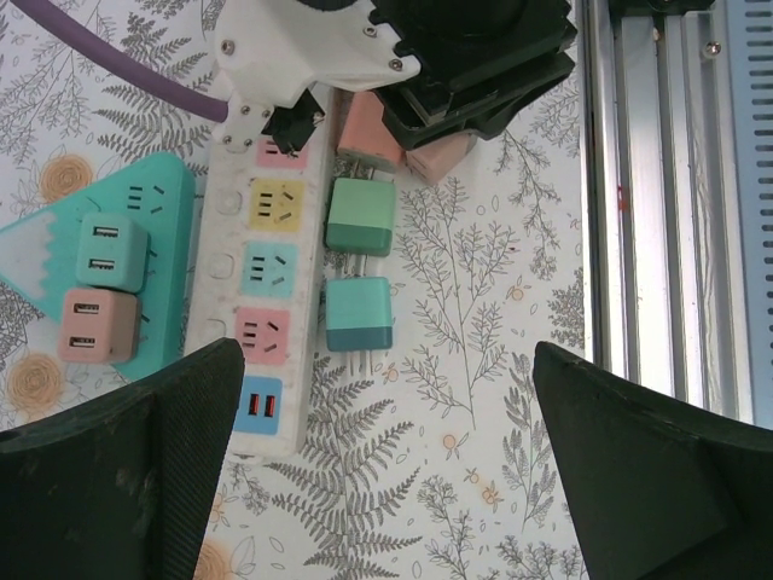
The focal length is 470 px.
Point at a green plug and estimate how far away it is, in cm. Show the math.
Pixel: (364, 218)
Edges: (356, 254), (365, 179)
Apparent size = √((365 − 356)² + (254 − 179)²) = 76 px
Physical size ≈ 4.8 cm
Distance from the camera = focal length × physical size ÷ apparent size = 470 × 4.8 ÷ 76 = 29.7 cm
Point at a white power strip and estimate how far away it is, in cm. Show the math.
Pixel: (272, 267)
Edges: (198, 262), (320, 276)
Apparent size = √((320 − 198)² + (276 − 262)²) = 123 px
Physical size ≈ 7.9 cm
Distance from the camera = focal length × physical size ÷ apparent size = 470 × 7.9 ÷ 123 = 30.2 cm
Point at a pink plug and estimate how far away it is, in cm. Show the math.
Pixel: (96, 324)
Edges: (62, 323), (138, 329)
Apparent size = √((138 − 62)² + (329 − 323)²) = 76 px
Physical size ≈ 4.3 cm
Distance from the camera = focal length × physical size ÷ apparent size = 470 × 4.3 ÷ 76 = 26.6 cm
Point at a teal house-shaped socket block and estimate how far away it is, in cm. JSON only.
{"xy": [167, 224], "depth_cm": 30.5}
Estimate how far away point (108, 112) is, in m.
0.351
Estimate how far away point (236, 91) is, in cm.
18.9
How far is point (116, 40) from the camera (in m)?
0.358
